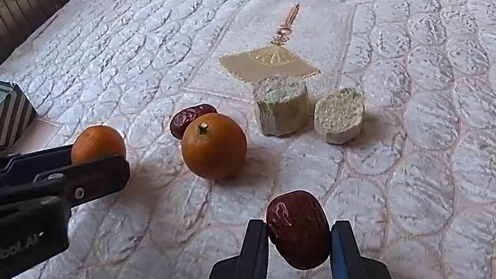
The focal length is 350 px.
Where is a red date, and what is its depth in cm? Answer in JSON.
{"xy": [296, 220], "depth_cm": 11.6}
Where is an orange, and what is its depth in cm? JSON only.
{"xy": [215, 143], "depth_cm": 15.9}
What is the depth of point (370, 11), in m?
0.261
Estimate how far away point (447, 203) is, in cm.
14.7
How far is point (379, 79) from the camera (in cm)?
20.7
